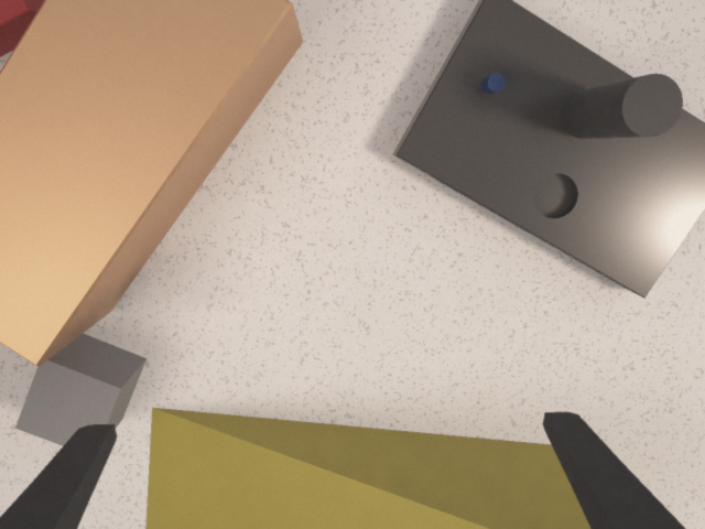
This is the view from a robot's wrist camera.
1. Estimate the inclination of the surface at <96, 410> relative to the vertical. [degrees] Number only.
90
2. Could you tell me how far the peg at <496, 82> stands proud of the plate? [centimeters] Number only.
1
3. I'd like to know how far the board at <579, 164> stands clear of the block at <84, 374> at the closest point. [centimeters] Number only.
12
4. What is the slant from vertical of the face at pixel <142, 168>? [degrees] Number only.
90
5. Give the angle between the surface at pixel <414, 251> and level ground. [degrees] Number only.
0
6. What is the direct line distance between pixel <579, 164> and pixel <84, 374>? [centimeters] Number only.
19
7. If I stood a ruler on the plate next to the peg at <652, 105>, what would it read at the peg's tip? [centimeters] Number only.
4
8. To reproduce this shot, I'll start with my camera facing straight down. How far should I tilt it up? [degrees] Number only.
12
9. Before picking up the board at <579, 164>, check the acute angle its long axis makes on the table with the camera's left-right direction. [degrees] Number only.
29
